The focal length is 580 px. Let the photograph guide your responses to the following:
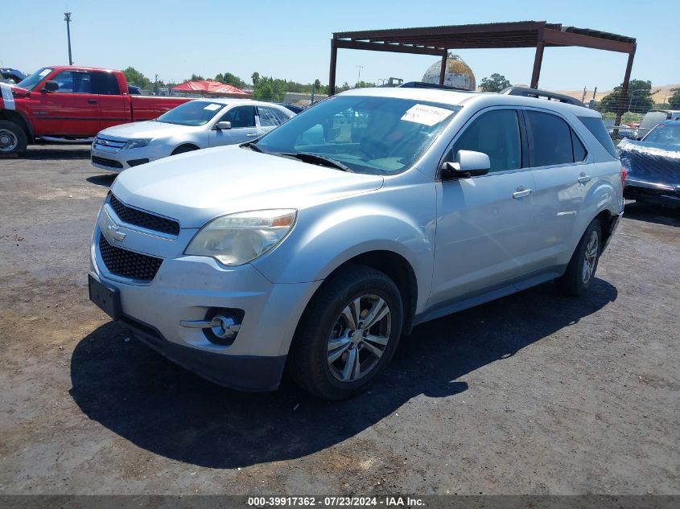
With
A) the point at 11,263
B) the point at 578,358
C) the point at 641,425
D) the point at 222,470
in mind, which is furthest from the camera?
the point at 11,263

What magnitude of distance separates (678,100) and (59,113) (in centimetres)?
4198

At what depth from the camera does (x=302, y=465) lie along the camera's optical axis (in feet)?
9.29

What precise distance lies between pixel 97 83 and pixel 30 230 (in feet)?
24.9

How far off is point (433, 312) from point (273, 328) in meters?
1.43

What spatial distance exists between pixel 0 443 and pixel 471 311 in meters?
3.70

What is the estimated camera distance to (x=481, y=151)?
419cm

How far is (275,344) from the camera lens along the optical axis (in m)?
2.96

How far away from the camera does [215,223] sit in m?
2.96

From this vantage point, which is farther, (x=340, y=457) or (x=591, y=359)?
(x=591, y=359)

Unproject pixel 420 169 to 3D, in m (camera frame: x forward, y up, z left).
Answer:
(3.68, 0.54, -0.51)

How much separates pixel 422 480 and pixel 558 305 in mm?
3224

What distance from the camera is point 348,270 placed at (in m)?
3.25

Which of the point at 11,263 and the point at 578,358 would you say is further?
the point at 11,263

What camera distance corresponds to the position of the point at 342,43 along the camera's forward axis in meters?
20.4

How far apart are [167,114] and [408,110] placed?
26.4ft

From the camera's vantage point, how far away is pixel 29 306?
14.4 feet

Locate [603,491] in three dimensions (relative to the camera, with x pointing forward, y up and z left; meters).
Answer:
(2.86, -1.17, -1.31)

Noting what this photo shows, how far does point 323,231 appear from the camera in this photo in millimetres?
3061

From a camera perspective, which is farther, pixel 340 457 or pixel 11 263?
pixel 11 263

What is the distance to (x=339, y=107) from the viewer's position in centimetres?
459

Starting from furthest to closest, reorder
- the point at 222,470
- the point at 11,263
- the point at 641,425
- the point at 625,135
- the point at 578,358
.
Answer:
the point at 625,135, the point at 11,263, the point at 578,358, the point at 641,425, the point at 222,470

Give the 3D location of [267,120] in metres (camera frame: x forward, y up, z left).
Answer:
(11.37, 2.64, 1.42)
